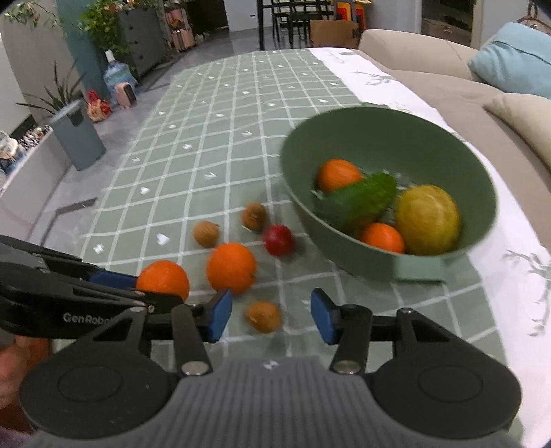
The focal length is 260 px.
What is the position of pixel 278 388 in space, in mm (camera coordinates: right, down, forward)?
(1, 34, 49)

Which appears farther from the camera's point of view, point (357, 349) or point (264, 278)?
point (264, 278)

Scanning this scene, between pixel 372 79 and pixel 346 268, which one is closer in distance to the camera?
pixel 346 268

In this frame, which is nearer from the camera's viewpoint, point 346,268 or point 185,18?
point 346,268

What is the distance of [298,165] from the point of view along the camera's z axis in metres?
0.239

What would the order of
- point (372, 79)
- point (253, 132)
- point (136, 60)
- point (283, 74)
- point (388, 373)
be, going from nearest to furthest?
point (388, 373) < point (253, 132) < point (372, 79) < point (283, 74) < point (136, 60)

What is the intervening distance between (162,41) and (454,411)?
417.1 cm

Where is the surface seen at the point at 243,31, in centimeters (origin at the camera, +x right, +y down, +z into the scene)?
(-50.0, -353.0, 352.4)

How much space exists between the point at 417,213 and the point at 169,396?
0.207 meters

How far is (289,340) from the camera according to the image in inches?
7.49

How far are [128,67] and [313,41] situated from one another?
190.3 cm

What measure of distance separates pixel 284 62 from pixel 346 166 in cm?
58.3

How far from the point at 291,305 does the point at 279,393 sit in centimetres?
16.3

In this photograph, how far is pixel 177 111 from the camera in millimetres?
501

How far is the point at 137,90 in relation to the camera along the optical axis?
2.145m

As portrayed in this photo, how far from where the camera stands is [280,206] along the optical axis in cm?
27.8

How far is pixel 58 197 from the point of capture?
1150mm

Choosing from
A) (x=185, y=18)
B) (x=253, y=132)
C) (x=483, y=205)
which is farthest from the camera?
(x=185, y=18)

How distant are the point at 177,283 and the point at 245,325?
64 mm

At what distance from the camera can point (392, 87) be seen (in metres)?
0.477

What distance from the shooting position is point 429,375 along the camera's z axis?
4.8cm

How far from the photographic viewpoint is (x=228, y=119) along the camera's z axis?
1.402 feet

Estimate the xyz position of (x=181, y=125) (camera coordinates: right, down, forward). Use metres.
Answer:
(-0.174, -0.205, 0.446)
